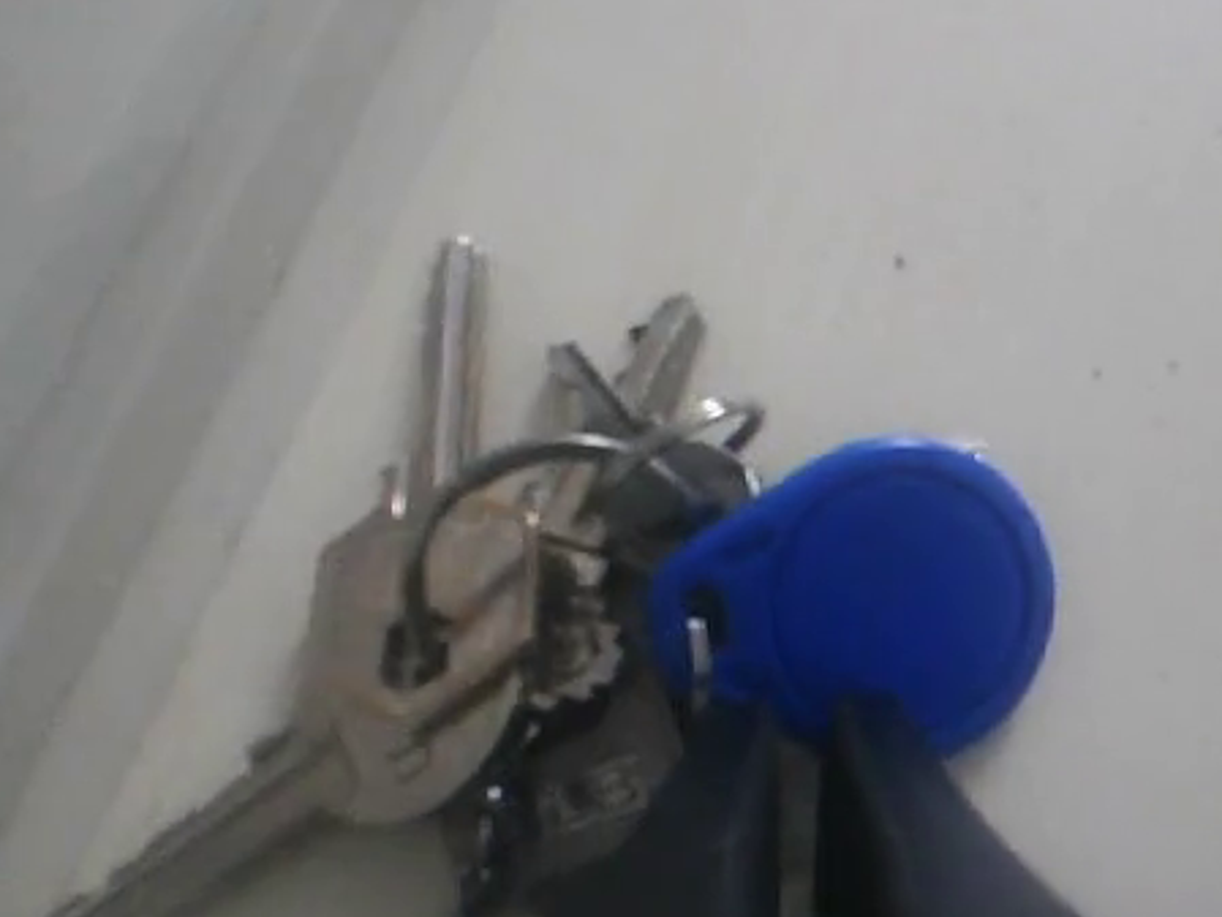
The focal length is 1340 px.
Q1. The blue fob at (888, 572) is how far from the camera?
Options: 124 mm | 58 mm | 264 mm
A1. 124 mm

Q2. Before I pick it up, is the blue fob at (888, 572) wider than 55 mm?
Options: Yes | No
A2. No

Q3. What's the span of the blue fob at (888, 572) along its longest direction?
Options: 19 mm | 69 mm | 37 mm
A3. 37 mm

